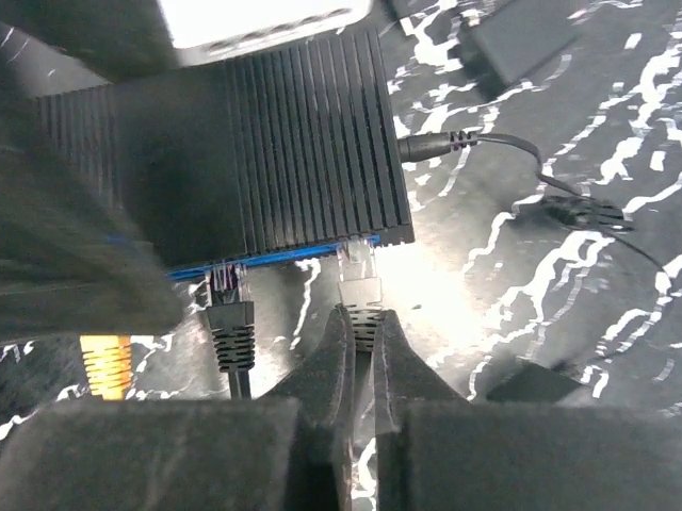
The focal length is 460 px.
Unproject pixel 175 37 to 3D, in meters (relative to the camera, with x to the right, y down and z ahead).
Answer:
(-0.074, -0.098, 0.213)

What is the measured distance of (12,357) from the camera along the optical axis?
0.746 feet

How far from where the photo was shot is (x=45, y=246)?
8.1 centimetres

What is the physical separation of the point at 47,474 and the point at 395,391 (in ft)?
0.190

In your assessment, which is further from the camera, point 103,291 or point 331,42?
point 331,42

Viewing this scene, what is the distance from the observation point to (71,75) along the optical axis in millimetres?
231

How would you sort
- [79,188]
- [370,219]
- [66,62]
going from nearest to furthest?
[79,188] → [370,219] → [66,62]

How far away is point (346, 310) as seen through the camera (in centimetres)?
14.0

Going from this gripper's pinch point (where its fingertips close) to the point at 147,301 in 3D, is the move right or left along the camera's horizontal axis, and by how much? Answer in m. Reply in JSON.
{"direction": "left", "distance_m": 0.045}

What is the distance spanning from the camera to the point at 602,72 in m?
0.248

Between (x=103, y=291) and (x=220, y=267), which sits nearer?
(x=103, y=291)

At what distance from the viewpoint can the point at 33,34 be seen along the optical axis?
14.9 centimetres

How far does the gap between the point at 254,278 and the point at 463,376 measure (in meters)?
0.120

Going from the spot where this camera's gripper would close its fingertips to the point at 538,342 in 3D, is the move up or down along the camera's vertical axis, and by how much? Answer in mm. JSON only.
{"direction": "down", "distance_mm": 28}

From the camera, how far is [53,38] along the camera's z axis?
0.495ft

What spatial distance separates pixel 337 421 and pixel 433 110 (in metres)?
0.212

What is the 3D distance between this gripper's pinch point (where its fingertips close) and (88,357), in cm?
8.3

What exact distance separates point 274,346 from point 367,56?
0.148 metres

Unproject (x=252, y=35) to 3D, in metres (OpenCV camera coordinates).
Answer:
(-0.041, -0.104, 0.221)

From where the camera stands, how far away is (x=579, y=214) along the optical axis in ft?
0.805

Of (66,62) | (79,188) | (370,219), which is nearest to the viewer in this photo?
(79,188)

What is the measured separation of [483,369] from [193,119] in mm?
185

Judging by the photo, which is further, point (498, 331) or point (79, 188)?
point (498, 331)

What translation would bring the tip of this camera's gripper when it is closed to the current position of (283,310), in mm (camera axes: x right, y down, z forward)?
(-31, 9, 86)

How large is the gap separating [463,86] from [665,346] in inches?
7.30

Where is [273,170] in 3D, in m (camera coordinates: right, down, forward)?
(-0.020, -0.025, 0.140)

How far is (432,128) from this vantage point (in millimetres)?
242
